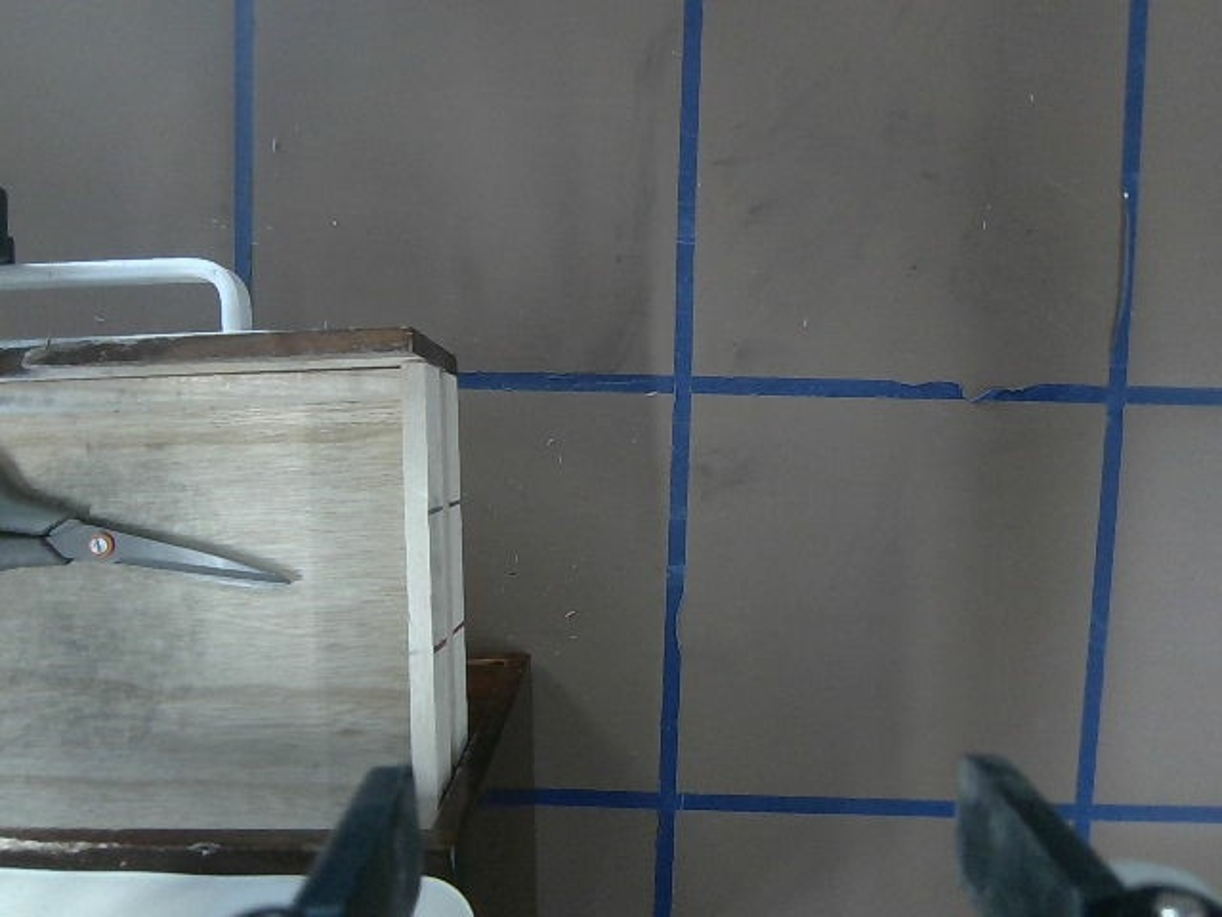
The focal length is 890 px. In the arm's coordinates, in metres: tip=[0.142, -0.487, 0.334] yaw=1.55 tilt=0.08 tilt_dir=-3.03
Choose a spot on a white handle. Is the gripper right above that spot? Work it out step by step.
White handle: pixel (62, 276)
Where the gripper would land: (649, 551)
Gap right in the picture ≈ -0.231 m
Gap up in the picture ≈ 0.133 m
Picture right, in the arm's axes = (cos(yaw), sin(yaw)) = (cos(1.55), sin(1.55)) = (0.021, 1.000)
Picture up, in the arm's axes = (-sin(yaw), cos(yaw)) = (-1.000, 0.021)
Move = gap right × picture right + gap up × picture up = -0.231 × (0.021, 1.000) + 0.133 × (-1.000, 0.021) = (-0.138, -0.228) m
New position = tip + move = (0.142, -0.487) + (-0.138, -0.228) = (0.004, -0.715) m
Distance to move = √((-0.138)² + (-0.228)²) = 0.267 m
Lined up (within 0.02 m)? 0.267 ≥ 0.02, so no
